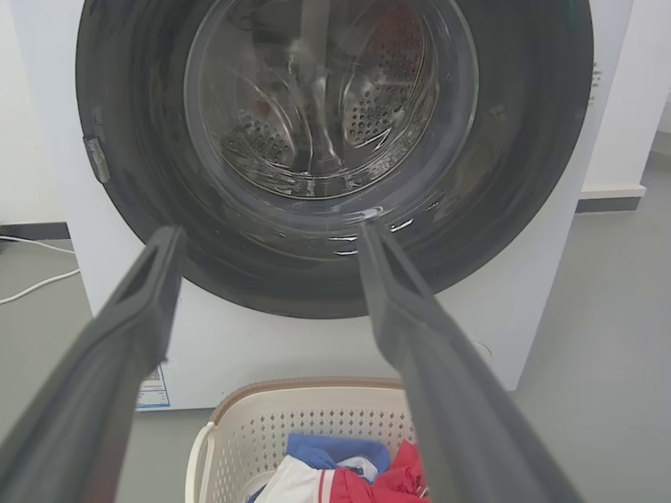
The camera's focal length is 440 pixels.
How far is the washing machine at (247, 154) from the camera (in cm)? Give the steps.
Physical size ~ 59.6 cm
Edges: (51, 154), (589, 154)
Size in pixels = 589 - 51 = 538 px
Depth = focal length * physical size / size in pixels = 440 * 59.6 / 538 = 48.7 cm
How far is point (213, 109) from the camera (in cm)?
48.1
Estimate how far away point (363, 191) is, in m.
0.539
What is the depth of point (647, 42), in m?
1.022
